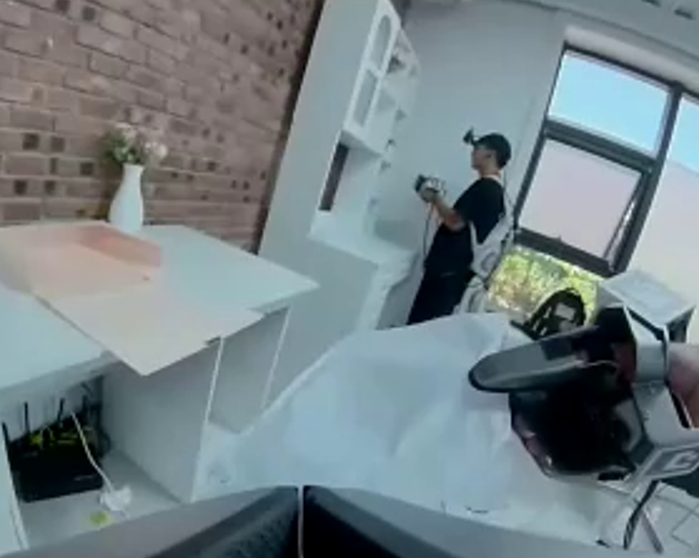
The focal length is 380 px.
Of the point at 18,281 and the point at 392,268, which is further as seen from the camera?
the point at 392,268

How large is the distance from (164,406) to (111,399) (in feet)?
1.010

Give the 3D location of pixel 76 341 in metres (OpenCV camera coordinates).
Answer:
(-0.411, 0.091, 0.483)

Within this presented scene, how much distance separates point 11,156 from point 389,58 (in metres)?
1.907

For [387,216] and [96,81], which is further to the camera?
[387,216]

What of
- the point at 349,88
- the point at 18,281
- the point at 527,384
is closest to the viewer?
the point at 527,384

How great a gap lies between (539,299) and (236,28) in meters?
3.387

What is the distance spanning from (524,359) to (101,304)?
67.0 cm

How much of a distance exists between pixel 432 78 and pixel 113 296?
3.112 m

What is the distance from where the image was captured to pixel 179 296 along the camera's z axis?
75.7 centimetres

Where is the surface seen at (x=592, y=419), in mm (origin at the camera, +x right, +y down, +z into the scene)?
(184, 102, 252)

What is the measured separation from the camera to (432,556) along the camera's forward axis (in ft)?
0.221

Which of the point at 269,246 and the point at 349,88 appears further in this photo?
the point at 269,246

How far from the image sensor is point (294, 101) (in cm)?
194.0

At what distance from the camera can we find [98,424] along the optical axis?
1.173 metres

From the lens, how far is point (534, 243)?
345.7 cm

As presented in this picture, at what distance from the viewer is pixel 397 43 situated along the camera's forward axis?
2086mm

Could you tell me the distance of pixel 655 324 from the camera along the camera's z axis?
0.246 m

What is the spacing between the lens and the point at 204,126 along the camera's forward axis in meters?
1.401

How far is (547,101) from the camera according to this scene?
9.327 ft

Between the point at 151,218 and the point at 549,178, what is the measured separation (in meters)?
3.352

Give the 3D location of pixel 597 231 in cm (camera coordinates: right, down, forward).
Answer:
(233.2, -46.8, 329.8)

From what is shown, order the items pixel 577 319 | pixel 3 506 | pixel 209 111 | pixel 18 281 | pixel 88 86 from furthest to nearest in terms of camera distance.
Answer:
pixel 577 319 > pixel 209 111 > pixel 88 86 > pixel 18 281 > pixel 3 506
